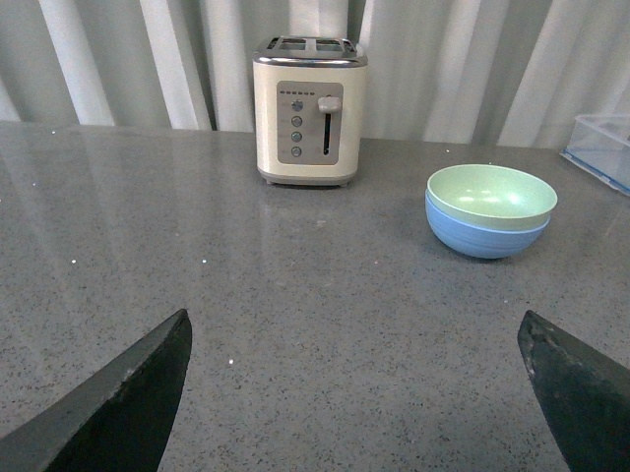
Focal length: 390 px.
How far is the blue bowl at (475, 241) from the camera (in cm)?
40.5
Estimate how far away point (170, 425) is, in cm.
9.0
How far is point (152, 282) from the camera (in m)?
0.40
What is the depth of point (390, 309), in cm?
37.5
